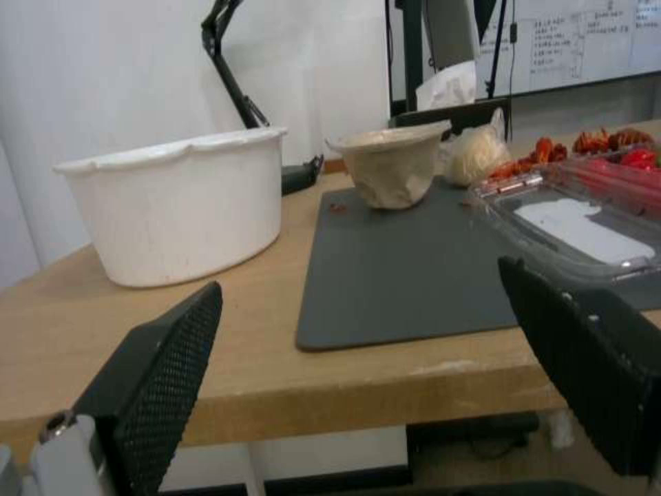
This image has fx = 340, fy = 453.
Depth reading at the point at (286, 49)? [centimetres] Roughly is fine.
73 cm
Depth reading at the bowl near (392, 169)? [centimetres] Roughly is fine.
37 cm
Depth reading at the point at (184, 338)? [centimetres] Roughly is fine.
9 cm
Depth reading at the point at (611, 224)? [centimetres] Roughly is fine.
27 cm
